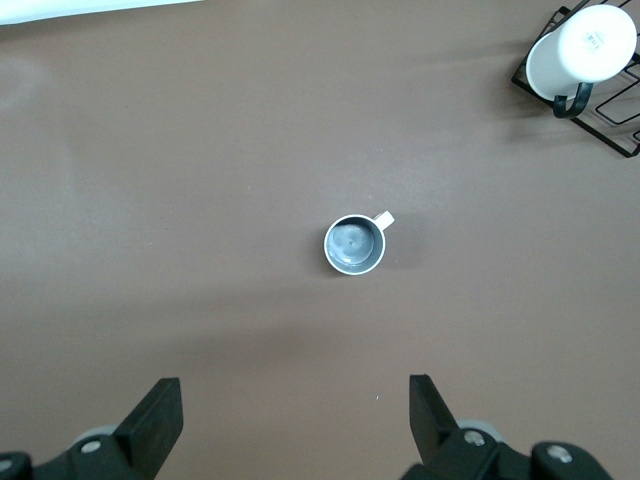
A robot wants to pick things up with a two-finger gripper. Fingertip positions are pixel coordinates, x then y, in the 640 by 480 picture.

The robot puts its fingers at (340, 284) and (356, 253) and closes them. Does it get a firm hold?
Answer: Yes

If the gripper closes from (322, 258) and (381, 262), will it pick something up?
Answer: Yes

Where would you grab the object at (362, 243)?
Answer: [[322, 251], [381, 262]]

